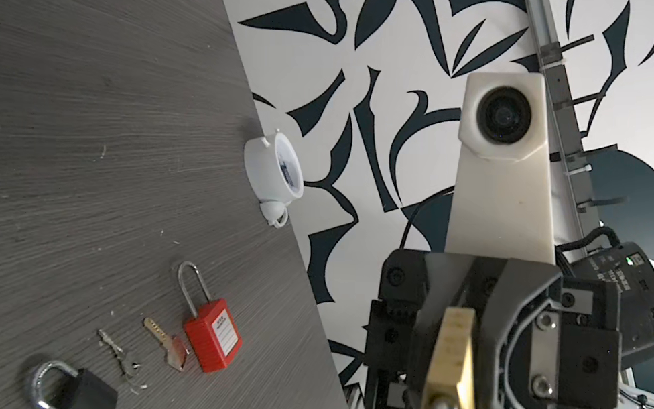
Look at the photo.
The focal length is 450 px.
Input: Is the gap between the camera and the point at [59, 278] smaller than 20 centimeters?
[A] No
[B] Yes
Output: A
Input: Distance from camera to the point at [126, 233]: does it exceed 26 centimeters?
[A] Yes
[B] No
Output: A
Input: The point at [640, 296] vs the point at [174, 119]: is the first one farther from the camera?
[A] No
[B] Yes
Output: A
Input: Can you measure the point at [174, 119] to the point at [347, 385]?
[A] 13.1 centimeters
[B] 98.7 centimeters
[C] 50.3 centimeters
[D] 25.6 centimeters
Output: C
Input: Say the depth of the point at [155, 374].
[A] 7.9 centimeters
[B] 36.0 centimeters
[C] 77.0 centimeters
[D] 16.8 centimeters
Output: B
